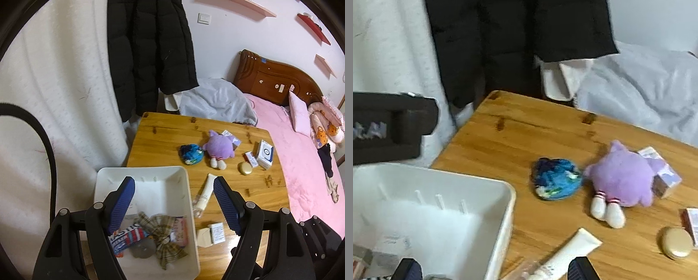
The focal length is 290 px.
straight-line distance the blue pouch near (556,179) to the surface at (510,190) ... 10.4 centimeters
the purple plush near (621,179) depth from viewpoint ... 40.9 centimeters
camera-nearest of the surface at (629,276) and the blue pouch near (556,179) ... the surface at (629,276)
farther object (the surface at (563,201) | the surface at (666,137)) ... the surface at (666,137)
which nearer the surface at (510,190) vs the surface at (569,186) ... the surface at (510,190)
distance from camera to the surface at (373,206) ... 40.9 centimeters
depth reading for the surface at (542,93) ... 78.4 centimeters
point-to-point distance the purple plush near (621,179)–the surface at (542,93) ... 42.5 centimeters
